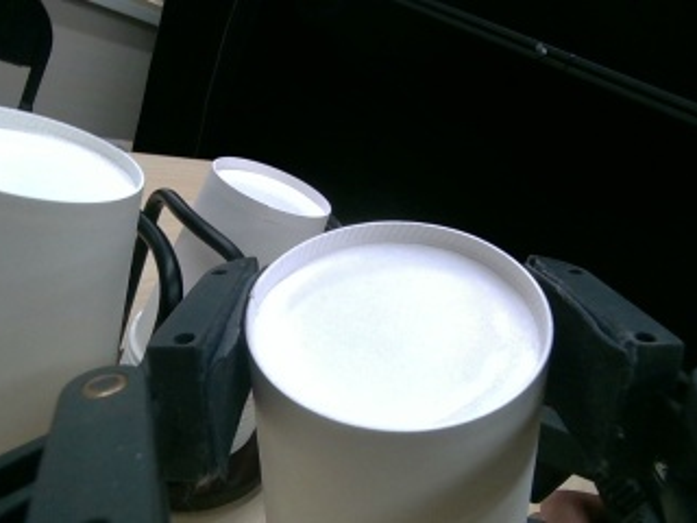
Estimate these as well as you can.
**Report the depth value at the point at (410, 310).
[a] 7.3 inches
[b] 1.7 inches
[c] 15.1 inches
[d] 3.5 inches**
d

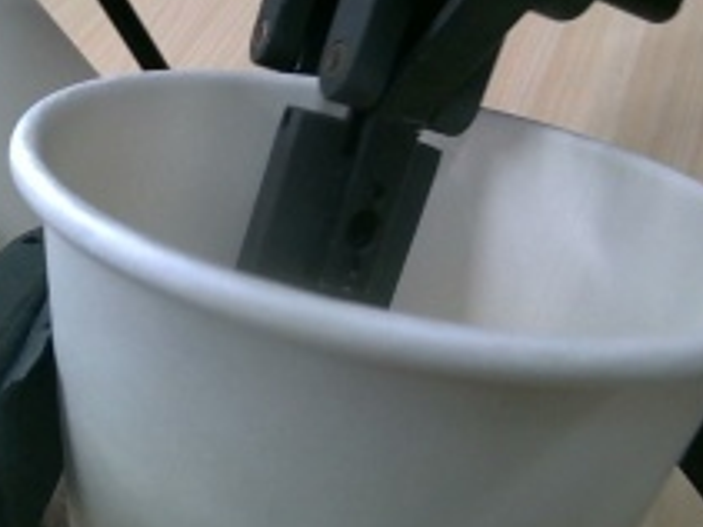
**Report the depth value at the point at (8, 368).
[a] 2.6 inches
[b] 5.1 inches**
a

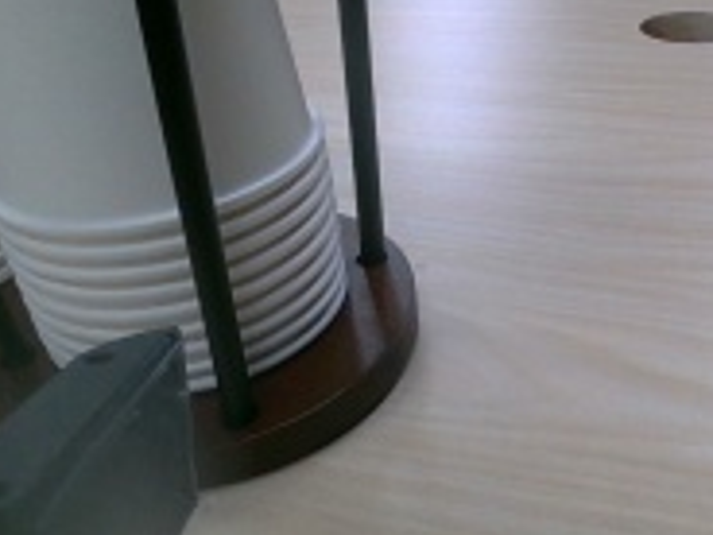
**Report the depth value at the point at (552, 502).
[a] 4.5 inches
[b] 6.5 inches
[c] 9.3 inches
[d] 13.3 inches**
b

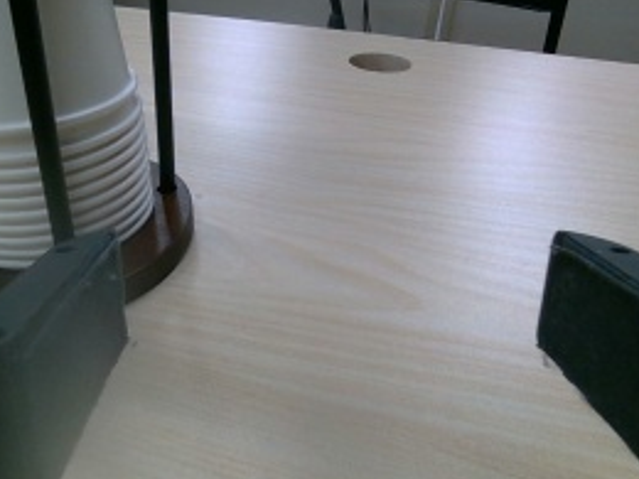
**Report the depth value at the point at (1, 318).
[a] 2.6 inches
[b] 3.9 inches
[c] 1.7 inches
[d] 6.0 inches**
a

